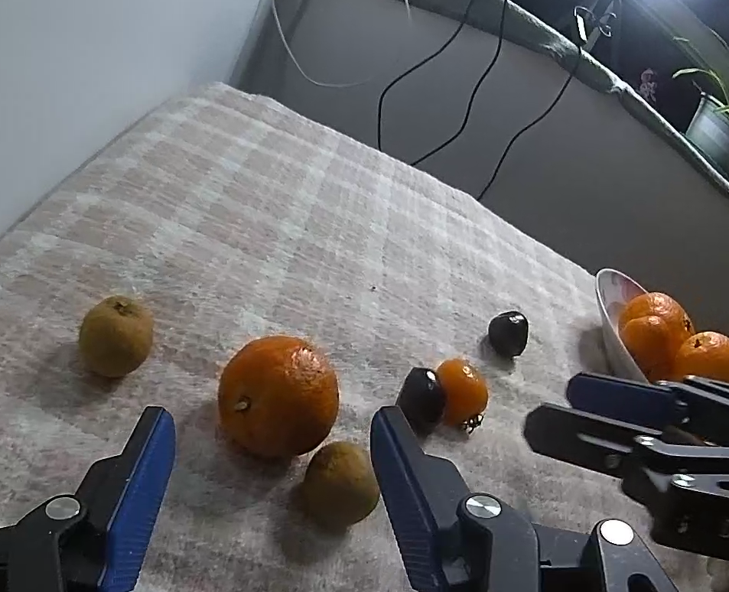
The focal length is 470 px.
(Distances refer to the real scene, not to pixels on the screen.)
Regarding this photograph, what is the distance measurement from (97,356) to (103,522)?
7.6 centimetres

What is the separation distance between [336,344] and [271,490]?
0.076 m

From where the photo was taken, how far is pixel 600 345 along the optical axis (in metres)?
0.343

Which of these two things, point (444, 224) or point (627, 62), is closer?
point (444, 224)

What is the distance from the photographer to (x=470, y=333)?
0.265 metres

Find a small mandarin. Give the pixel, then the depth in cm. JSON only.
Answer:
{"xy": [462, 390], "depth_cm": 20.1}

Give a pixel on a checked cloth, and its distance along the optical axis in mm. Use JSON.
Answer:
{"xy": [252, 214], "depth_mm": 245}

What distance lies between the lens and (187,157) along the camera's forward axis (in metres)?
0.254

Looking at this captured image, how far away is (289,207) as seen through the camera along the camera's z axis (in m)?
0.264

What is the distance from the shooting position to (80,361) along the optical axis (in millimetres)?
137

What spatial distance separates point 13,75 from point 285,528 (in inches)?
7.76

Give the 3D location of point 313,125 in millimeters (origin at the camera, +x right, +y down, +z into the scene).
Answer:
(-38, -139, 367)

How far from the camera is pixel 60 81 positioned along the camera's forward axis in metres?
0.169

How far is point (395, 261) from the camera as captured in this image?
27.9 cm

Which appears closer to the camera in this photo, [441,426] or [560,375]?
[441,426]

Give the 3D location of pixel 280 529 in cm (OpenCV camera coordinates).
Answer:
(-2.3, 7.2, 13.1)

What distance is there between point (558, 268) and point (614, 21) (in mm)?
540

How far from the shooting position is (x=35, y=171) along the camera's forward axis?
18.2 centimetres

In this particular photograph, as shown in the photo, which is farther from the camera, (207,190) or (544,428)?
(207,190)
